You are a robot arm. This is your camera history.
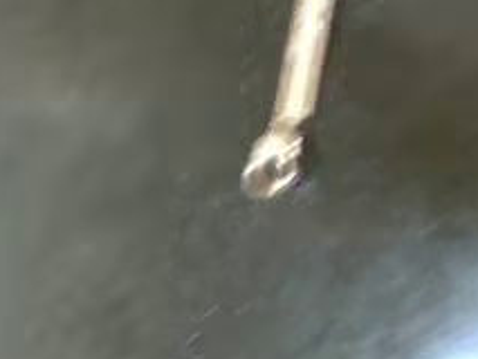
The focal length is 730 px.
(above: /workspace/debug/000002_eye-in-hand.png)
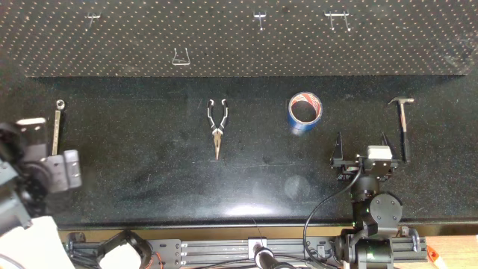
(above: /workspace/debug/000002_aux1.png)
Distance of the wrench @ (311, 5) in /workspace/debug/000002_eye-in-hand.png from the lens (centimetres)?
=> 32.2
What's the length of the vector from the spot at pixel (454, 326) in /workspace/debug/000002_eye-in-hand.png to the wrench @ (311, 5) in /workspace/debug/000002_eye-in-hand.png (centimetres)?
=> 15.1
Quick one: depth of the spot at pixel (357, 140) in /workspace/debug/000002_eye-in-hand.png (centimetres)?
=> 31.1
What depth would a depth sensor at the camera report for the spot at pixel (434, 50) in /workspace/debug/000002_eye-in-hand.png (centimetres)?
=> 30.0
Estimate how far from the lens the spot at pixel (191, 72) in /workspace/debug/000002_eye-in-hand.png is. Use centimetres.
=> 34.6
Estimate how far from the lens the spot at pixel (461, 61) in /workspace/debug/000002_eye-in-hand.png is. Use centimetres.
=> 29.5
